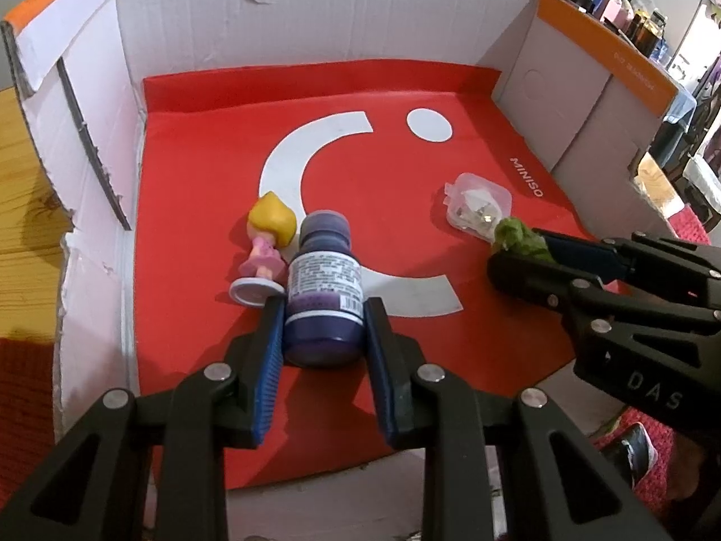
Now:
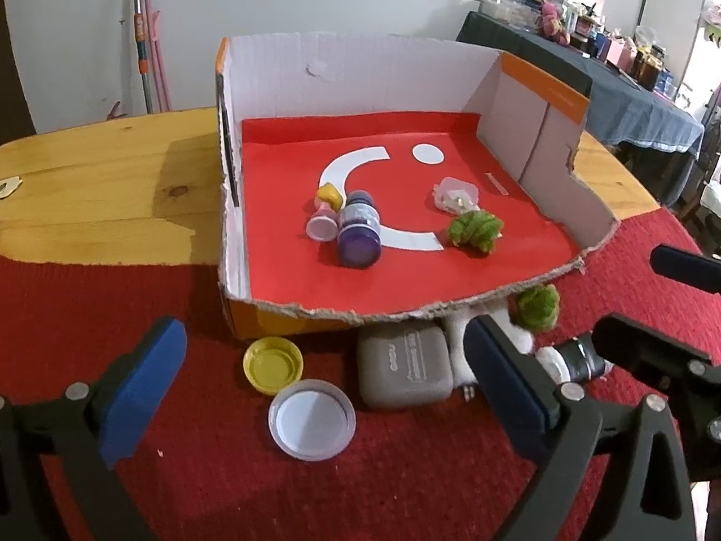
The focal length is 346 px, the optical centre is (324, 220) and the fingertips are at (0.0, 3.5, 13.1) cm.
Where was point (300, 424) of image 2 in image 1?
out of view
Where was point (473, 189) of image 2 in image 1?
[503, 194]
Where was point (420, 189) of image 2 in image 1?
[421, 186]
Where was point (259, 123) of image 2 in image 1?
[171, 82]
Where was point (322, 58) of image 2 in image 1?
out of view
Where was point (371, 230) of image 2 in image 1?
[344, 319]
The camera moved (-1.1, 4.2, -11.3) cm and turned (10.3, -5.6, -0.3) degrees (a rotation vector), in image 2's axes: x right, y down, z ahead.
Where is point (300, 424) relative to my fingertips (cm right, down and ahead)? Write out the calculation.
Same point in image 1: out of view, so can't triangulate
Estimated depth ~ 14.7 cm
Right of the camera ~ -1.1 cm
Down from the camera ~ 9.9 cm
Offset = (right, down, depth) - fingertips = (-1.1, 9.9, 14.7) - (0.0, 3.5, 13.1) = (-1.1, 6.4, 1.6) cm
If I closed now, would that point be between the fingertips? no
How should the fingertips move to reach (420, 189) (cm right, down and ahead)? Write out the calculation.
Same point in image 1: (421, 186)
Lens distortion: small
Corrected for the turn = (421, 186) rotated by (-10.3, 5.6, 0.3) degrees = (459, 249)
Shift in y = 249 - 189 = 60 px
Pixels from centre = 249 - 220 = 29 px
Depth = (focal length * move down - pixels from centre * move ahead) / shift = (346 * 4.2 - 29 * (-11.3)) / 60 = (1453.2 - (-327.7)) / 60 = 1780.9 / 60 = 29.7 cm
Right of the camera ~ 8.4 cm
Down from the camera ~ -2.7 cm
Offset = (right, down, depth) - fingertips = (8.4, -2.7, 29.7) - (0.0, 3.5, 13.1) = (8.4, -6.2, 16.6) cm
If I closed now, would that point be between the fingertips? no
